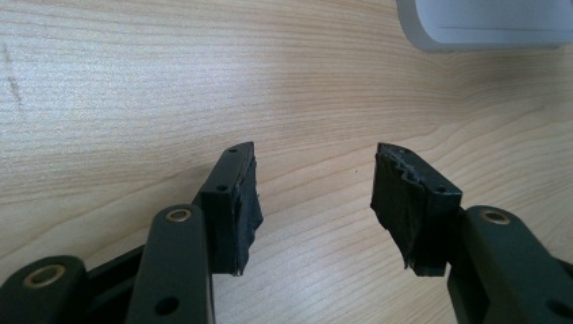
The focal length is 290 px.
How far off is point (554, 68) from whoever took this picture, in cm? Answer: 27.5 centimeters
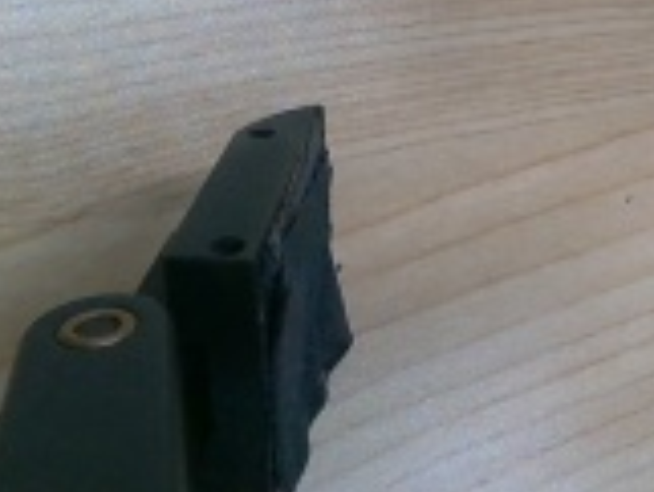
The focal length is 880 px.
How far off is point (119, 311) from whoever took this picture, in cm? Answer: 7.7 centimeters
